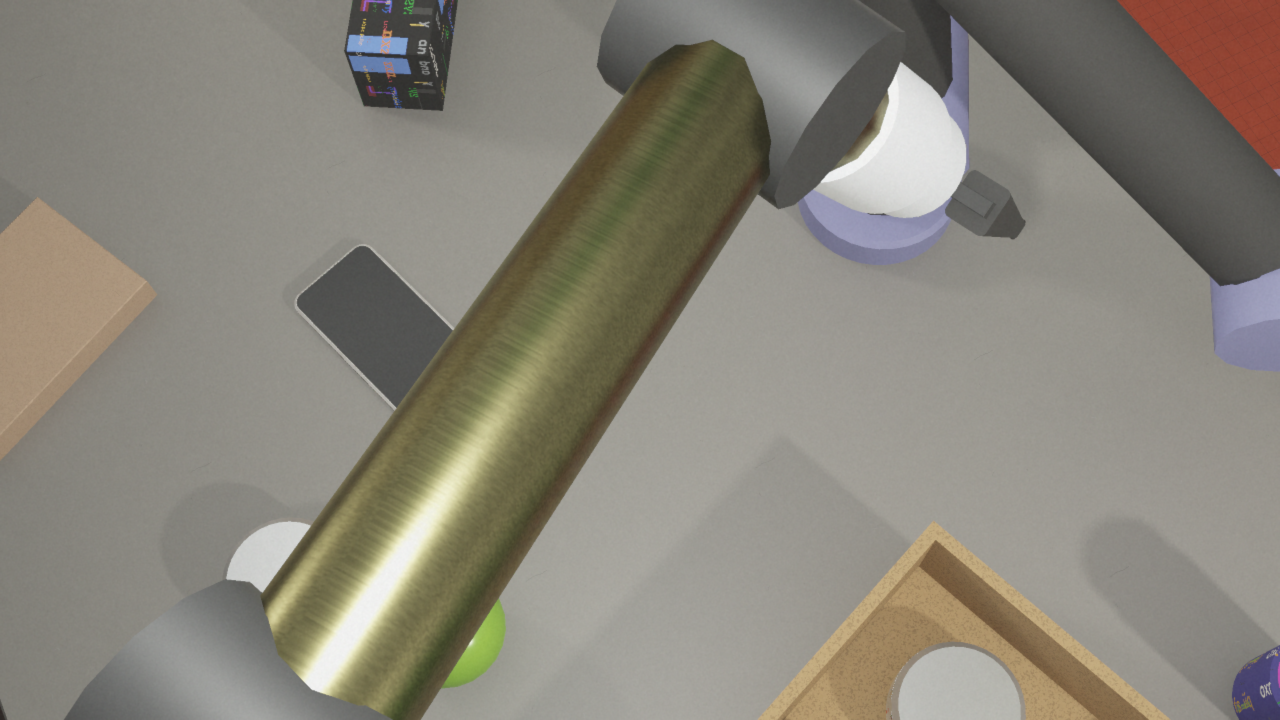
(1) what is distance of the phone at (x=374, y=321) to the camera
A rough figure will do.
Solution: 1.13 m
(2) How much deeper does the spot at (x=1101, y=290) sit in the image than the spot at (x=738, y=55)? A rough figure will do.
Solution: 0.59 m
(3) Can you tell how far the spot at (x=327, y=598) is from the camera? A rough figure will do.
Solution: 0.44 m
(4) What distance separates the spot at (x=327, y=598) from the phone at (x=374, y=321)? A rough figure will do.
Solution: 0.70 m
